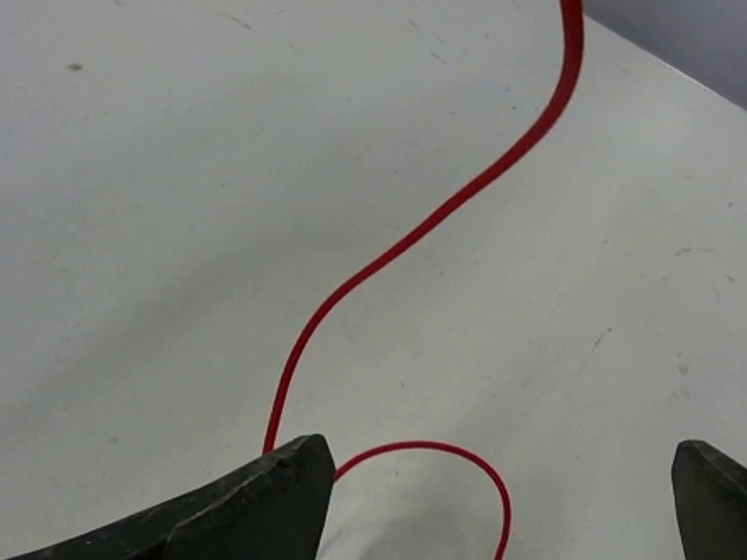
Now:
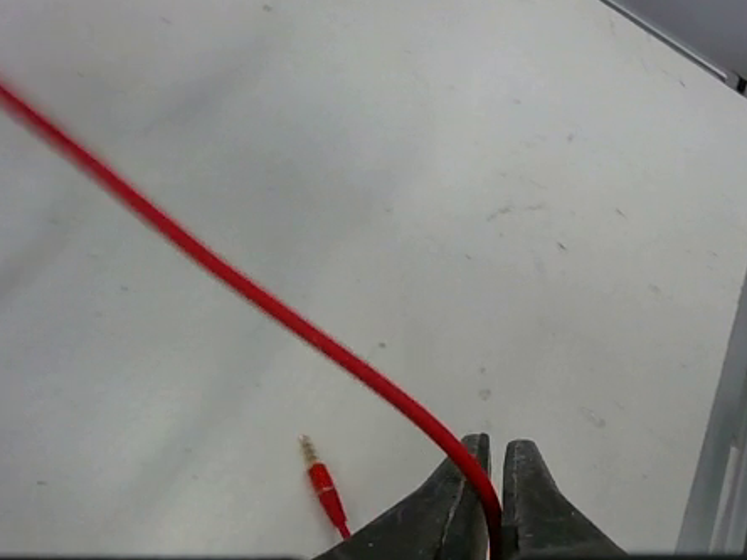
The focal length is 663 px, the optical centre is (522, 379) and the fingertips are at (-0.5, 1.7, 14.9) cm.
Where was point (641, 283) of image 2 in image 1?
out of view
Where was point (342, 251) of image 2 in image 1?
[572, 267]
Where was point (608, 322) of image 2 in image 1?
out of view
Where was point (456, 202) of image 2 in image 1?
[650, 241]
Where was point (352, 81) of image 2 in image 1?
[568, 157]
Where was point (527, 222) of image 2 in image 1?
[703, 260]
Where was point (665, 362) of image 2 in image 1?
out of view
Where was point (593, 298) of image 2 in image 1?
out of view
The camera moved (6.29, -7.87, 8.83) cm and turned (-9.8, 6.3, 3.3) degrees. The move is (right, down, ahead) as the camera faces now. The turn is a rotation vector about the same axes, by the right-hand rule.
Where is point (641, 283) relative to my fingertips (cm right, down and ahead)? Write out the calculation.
In image 1: out of view, so can't triangulate
Estimated depth ≈ 35.3 cm
Right of the camera = (x - centre x) × depth / focal length = (641 - 522) × 35.3 / 663 = 6.3 cm
Down from the camera = (y - centre y) × depth / focal length = (283 - 379) × 35.3 / 663 = -5.1 cm
Offset = (right, down, depth) - fingertips = (6.3, -5.1, 35.3) - (-0.5, 1.7, 14.9) = (6.8, -6.8, 20.4) cm
Would the fingertips close on that exact spot? no
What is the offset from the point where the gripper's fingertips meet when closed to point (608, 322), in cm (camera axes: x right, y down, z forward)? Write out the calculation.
In image 1: out of view, so can't triangulate
Estimated depth ≈ 33.1 cm
Right of the camera = (x - centre x) × depth / focal length = (608 - 522) × 33.1 / 663 = 4.3 cm
Down from the camera = (y - centre y) × depth / focal length = (322 - 379) × 33.1 / 663 = -2.8 cm
Offset = (right, down, depth) - fingertips = (4.3, -2.8, 33.1) - (-0.5, 1.7, 14.9) = (4.8, -4.5, 18.2) cm
Would the fingertips close on that exact spot? no
